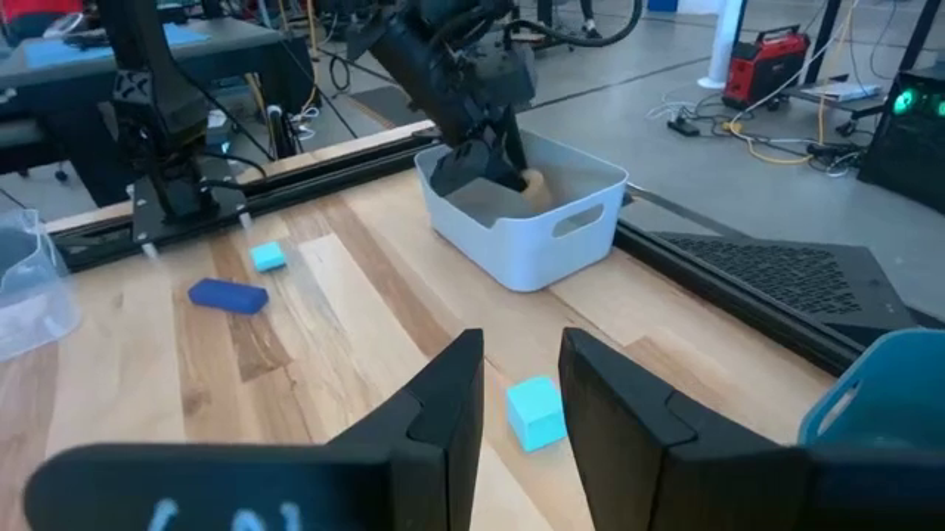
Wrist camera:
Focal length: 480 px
1. Suppose a lens blur is added that grows stronger with distance from the camera. Which of the block at (533, 397) or the cube at (267, 255) would be more blurred?
The cube
2. In a re-render with exponential distance fog, which would show stronger contrast, the block at (533, 397) or the cube at (267, 255)?
The block
3. If y grows downward from the top of the photo, does the cube at (267, 255) have a bigger y than the block at (533, 397)?
No
4. If the cube at (267, 255) slid steadily rightward across the picture while the block at (533, 397) stayed put, would their side-to-side gap shrink at first?
Yes
5. If the cube at (267, 255) were slid straight toward the block at (533, 397), would it move left or right across the image?
Right
